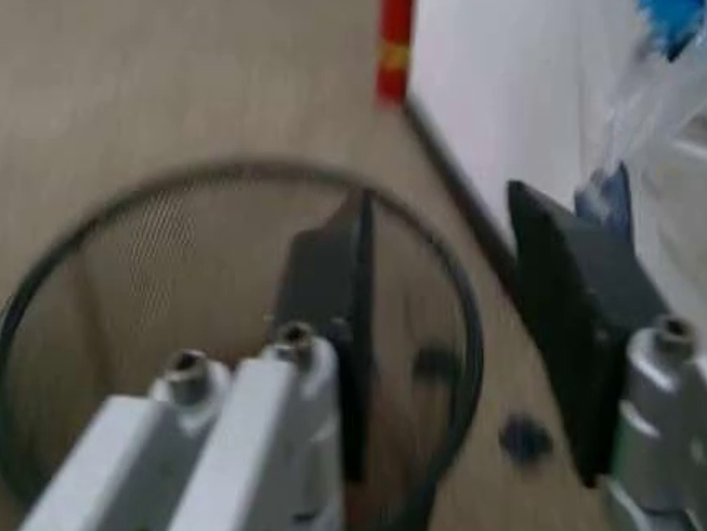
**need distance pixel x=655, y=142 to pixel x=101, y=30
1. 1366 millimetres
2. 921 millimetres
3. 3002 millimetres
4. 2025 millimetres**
1

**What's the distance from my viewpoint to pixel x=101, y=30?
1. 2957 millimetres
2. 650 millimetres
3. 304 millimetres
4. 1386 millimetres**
4

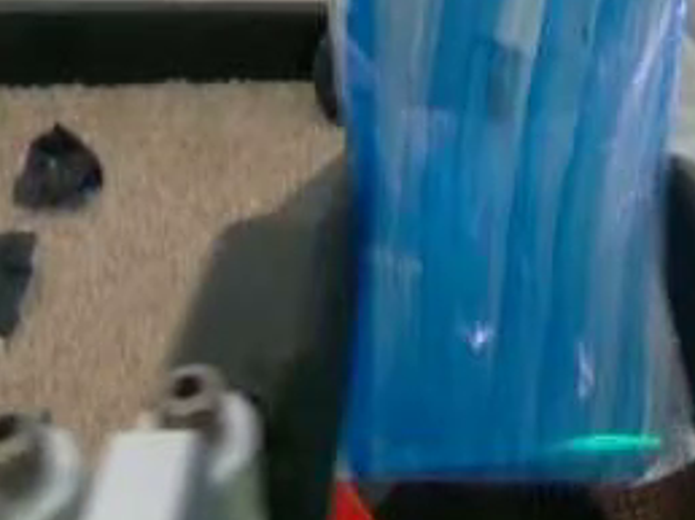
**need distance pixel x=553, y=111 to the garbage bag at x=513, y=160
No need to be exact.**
8 millimetres

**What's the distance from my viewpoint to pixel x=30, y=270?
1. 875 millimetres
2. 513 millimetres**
2

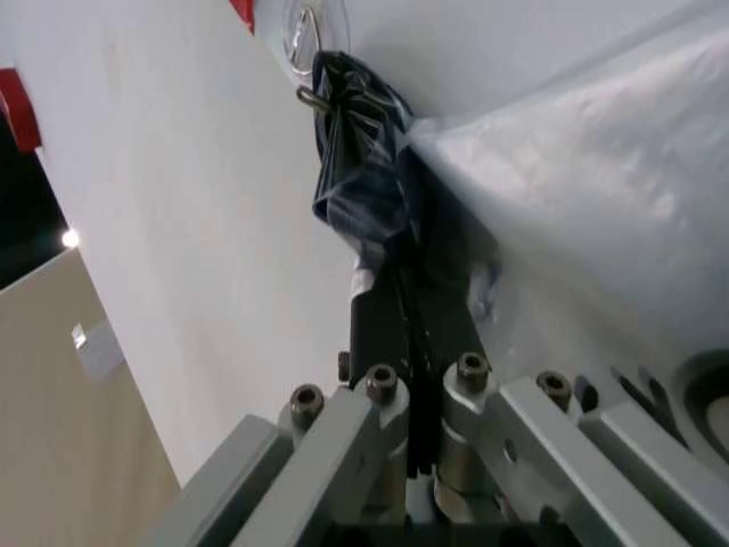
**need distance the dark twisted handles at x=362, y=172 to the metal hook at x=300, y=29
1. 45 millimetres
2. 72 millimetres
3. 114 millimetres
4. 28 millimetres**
2

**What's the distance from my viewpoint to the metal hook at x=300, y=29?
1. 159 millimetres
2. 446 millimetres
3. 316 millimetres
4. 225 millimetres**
1

